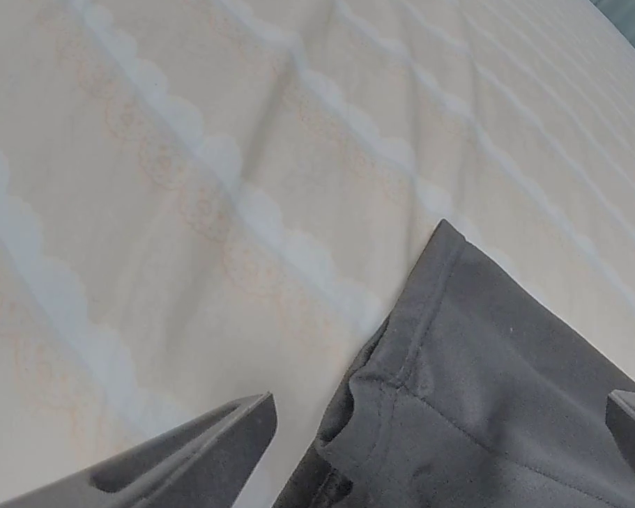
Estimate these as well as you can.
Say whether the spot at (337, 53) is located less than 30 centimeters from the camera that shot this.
yes
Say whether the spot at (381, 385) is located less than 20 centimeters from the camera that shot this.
yes
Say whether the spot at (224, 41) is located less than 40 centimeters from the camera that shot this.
yes
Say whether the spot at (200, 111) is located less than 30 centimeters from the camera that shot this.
yes
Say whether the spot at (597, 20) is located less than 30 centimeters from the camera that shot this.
no
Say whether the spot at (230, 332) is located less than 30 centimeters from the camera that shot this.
yes
